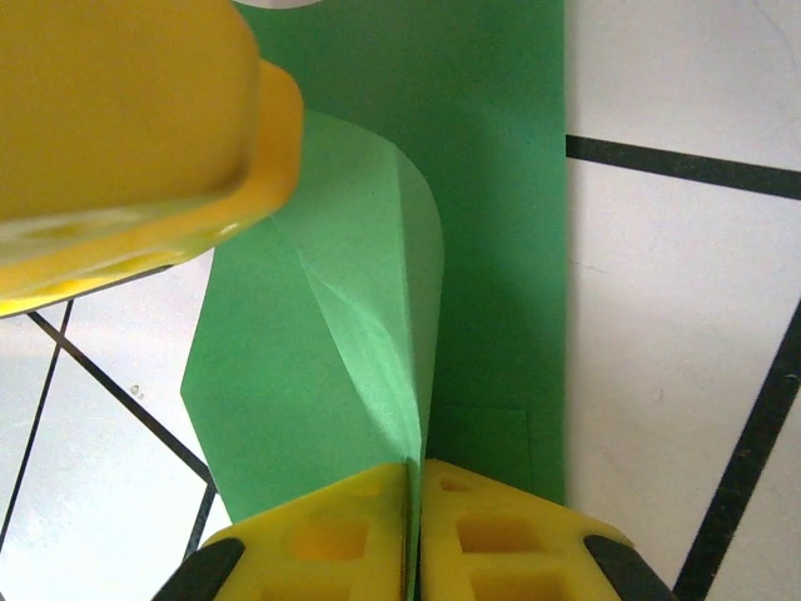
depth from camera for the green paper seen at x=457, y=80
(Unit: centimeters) Looks like 10.1 centimetres.
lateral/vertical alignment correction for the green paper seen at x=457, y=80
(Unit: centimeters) About 1.0 centimetres to the right and 6.9 centimetres up.
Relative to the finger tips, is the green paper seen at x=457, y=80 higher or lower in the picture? The green paper seen at x=457, y=80 is higher in the picture.
